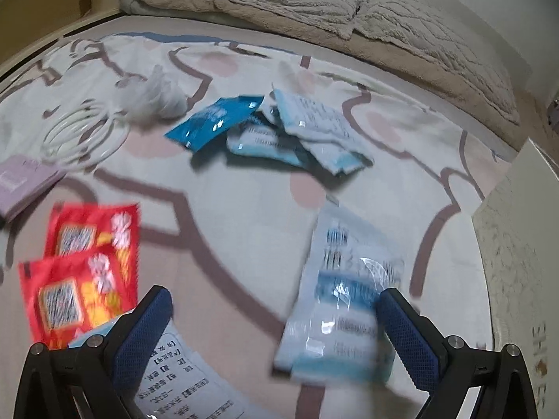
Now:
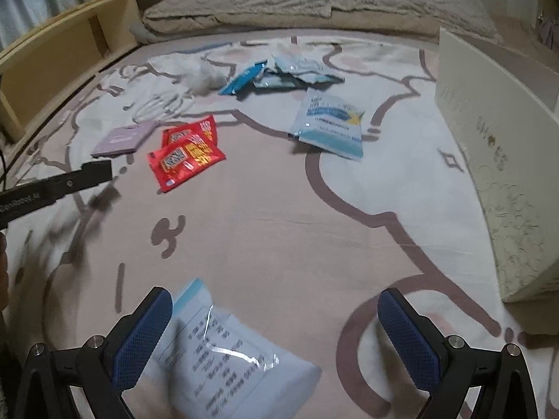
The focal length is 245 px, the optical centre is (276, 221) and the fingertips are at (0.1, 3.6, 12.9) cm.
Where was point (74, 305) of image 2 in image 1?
out of view
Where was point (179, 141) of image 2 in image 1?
[73, 261]
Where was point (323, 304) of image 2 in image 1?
out of view
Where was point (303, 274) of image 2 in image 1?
out of view
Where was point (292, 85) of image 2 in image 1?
[295, 161]
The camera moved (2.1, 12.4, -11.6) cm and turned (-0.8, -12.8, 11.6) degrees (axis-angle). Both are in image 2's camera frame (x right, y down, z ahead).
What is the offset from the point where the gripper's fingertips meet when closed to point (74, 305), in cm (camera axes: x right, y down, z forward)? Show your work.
Same point in image 1: out of view, so can't triangulate
Estimated depth ≈ 14.0 cm
Right of the camera ≈ -16.6 cm
Down from the camera ≈ 6.9 cm
Offset = (right, down, depth) - fingertips = (-16.6, 6.9, 14.0) - (0.1, 3.6, 12.9) = (-16.7, 3.3, 1.1) cm
If I closed now, would that point be between the fingertips? no
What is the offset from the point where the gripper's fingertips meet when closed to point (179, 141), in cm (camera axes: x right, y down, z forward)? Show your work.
Same point in image 1: (73, 261)
Lens distortion: too large to triangulate
Estimated depth ≈ 23.4 cm
Right of the camera ≈ -10.3 cm
Down from the camera ≈ -8.4 cm
Offset = (right, down, depth) - fingertips = (-10.3, -8.4, 23.4) - (0.1, 3.6, 12.9) = (-10.4, -12.0, 10.5) cm
If I closed now, would that point be between the fingertips? no
